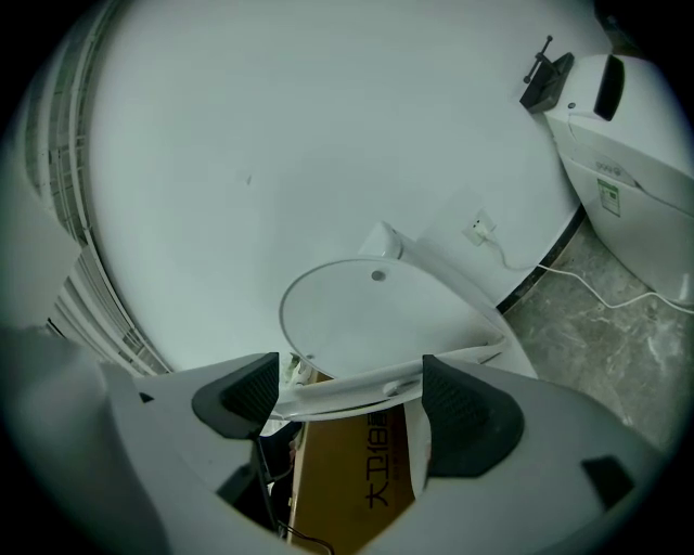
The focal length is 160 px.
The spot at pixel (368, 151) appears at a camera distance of 0.304m.
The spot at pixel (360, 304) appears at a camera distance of 0.247m.
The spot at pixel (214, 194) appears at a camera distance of 0.363m.
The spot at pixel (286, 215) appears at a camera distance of 0.396m.
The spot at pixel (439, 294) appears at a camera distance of 0.210m.
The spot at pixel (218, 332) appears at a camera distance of 0.743m.
